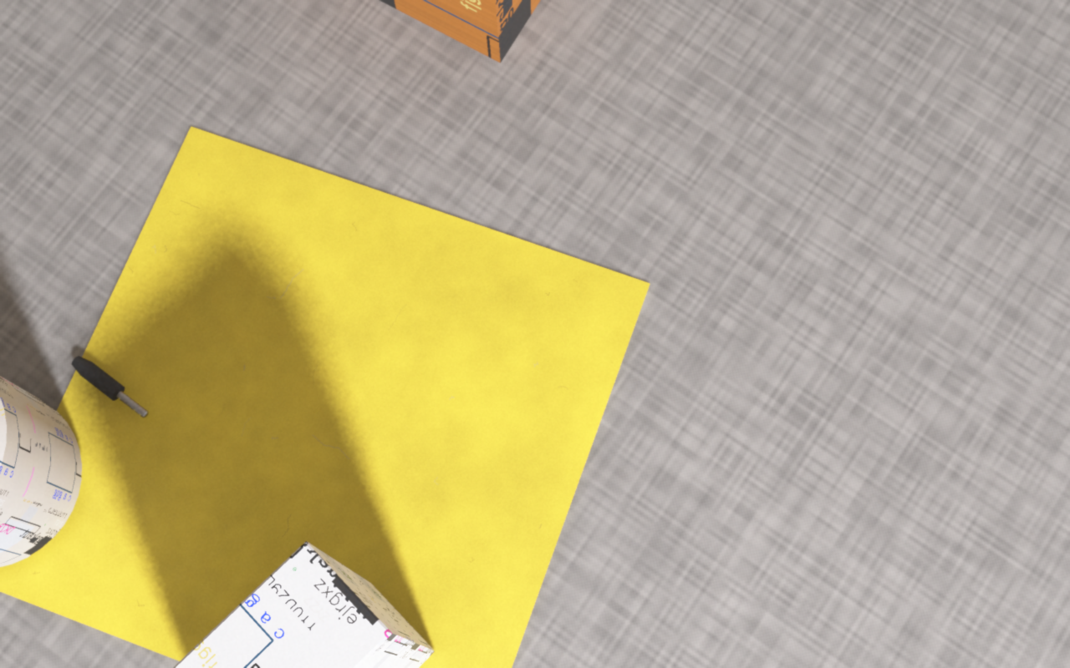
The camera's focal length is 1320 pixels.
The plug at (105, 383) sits 25 inches from the camera.
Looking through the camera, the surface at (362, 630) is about 18 inches away.
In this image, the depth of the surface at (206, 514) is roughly 25 inches.
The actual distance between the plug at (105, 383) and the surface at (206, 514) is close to 3 inches.
